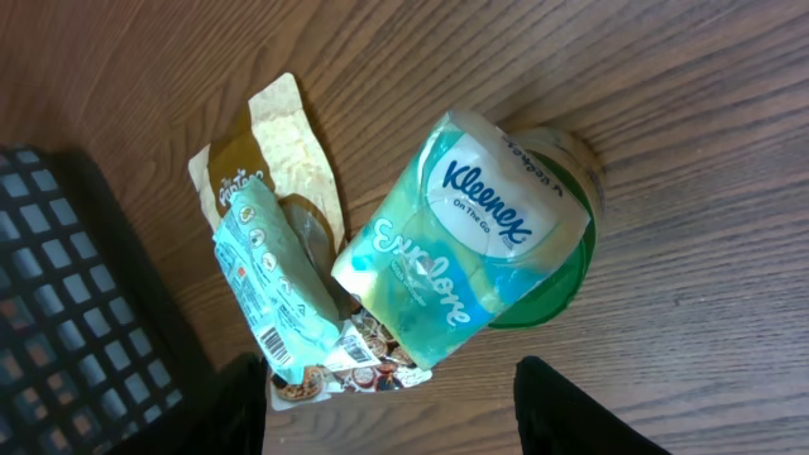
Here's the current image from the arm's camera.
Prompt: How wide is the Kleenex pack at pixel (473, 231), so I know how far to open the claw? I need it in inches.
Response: My estimate is 1.9 in.

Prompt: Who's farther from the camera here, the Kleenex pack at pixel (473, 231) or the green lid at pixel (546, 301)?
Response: That's the green lid.

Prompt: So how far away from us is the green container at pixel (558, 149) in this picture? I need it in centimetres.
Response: Somewhere near 15.9 cm.

